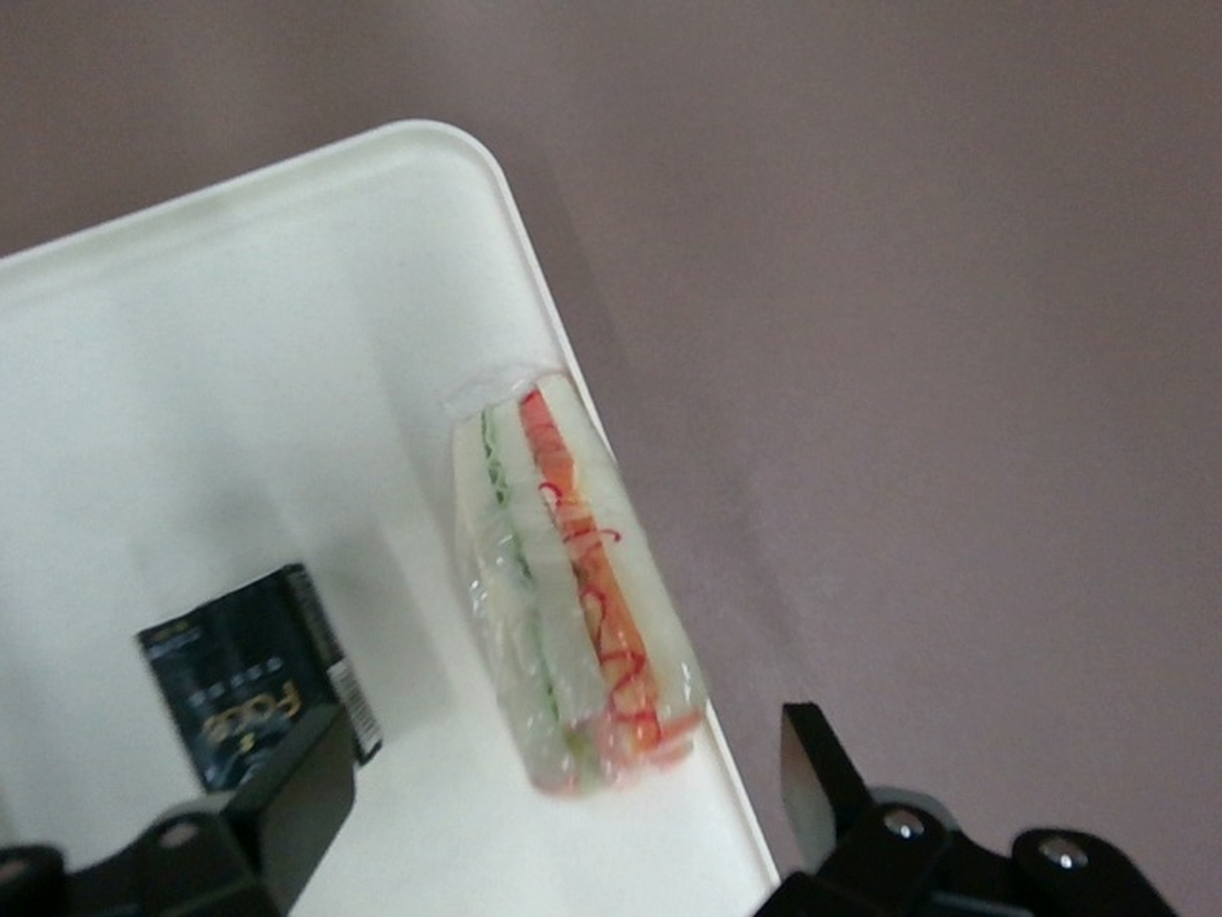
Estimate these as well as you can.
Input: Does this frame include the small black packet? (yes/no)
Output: Yes.
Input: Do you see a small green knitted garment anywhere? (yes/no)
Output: No.
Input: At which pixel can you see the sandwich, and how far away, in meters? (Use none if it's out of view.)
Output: x=575, y=595, 0.24 meters
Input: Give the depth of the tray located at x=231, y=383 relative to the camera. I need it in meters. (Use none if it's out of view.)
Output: 0.28 meters.
